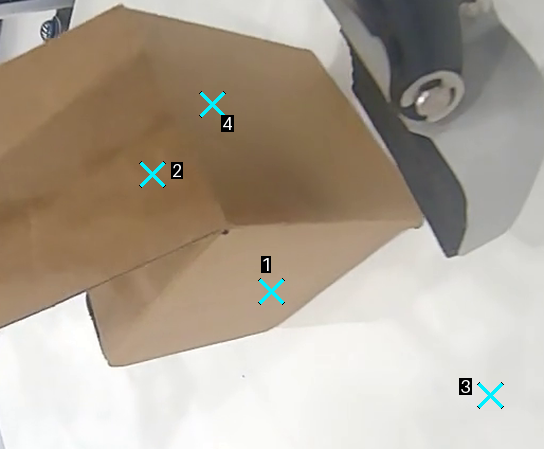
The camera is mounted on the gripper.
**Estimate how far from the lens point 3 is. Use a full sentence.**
From the viewpoint of this photo, point 3 is 6.3 inches away.

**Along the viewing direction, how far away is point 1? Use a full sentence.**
The camera sees point 1 at a depth of 6.6 inches.

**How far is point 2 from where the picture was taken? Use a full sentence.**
Point 2 has a depth from the camera of 4.4 inches.

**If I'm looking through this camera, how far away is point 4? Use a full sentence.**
From the lens, point 4 is about 5.1 inches away.

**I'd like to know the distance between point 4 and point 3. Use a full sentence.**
The distance of point 4 from point 3 is about 4.5 inches.

